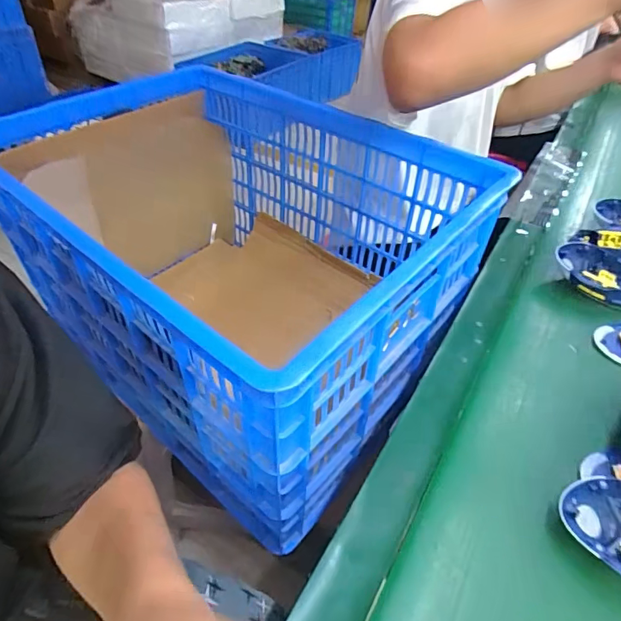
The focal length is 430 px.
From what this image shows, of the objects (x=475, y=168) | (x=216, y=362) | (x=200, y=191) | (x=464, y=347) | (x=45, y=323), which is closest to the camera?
(x=45, y=323)

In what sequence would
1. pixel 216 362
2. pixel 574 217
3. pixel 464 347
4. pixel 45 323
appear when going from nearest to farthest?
pixel 45 323, pixel 216 362, pixel 464 347, pixel 574 217

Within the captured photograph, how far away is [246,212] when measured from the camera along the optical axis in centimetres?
96.8

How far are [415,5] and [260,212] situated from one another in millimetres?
493

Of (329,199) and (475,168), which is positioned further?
(329,199)

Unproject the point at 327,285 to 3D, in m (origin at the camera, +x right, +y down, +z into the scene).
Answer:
(0.033, -0.053, 0.904)

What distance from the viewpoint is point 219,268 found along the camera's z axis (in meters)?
1.086

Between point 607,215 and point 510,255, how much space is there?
0.599 ft

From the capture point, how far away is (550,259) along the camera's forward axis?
65.3 cm

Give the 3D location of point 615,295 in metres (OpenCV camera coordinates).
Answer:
(0.396, -0.020, 0.578)

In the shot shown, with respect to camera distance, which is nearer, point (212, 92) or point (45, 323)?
point (45, 323)

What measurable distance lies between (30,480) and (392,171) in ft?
1.972

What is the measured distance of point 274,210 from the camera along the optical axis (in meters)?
0.914

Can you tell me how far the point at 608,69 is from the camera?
0.774 meters

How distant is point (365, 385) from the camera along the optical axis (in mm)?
498

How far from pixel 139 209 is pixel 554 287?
84.8 cm

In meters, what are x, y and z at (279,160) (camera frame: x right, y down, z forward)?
(-0.061, -0.292, 0.839)

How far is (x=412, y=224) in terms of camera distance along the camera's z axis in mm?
706

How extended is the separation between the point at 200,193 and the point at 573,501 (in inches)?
34.58

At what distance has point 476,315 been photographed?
566 millimetres

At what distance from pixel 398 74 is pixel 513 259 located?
322mm

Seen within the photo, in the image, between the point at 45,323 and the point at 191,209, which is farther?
the point at 191,209

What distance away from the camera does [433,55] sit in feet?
1.552
